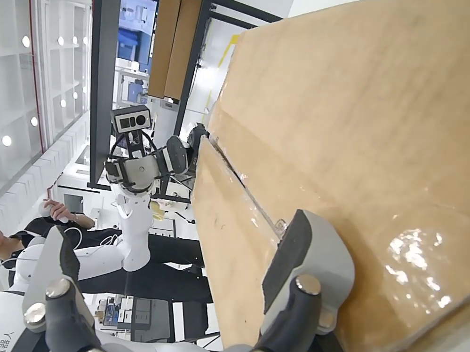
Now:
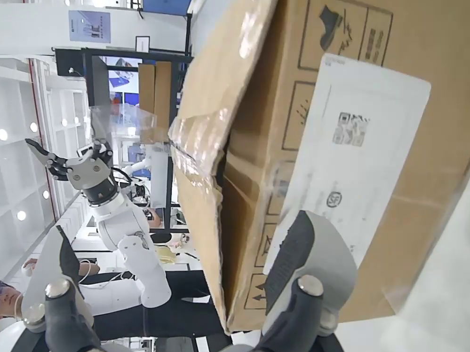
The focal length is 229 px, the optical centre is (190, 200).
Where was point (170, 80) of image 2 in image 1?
[196, 23]
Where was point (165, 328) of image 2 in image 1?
[145, 289]
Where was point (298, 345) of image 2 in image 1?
on the gripper
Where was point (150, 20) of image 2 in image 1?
out of view
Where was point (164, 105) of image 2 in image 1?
[184, 52]
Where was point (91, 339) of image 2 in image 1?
on the gripper
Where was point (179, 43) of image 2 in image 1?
out of view
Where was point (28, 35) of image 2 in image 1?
out of view
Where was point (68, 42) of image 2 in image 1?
out of view
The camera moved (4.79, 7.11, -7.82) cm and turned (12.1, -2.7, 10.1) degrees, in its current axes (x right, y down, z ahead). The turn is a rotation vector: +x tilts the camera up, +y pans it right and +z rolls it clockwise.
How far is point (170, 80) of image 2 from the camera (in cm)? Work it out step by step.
Same point in image 1: (196, 23)
Lens distortion: too large to triangulate
Estimated depth ~ 90.6 cm
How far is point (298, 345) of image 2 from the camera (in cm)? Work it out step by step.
Same point in image 1: it moves with the camera, so can't triangulate
Estimated depth ~ 6.2 cm
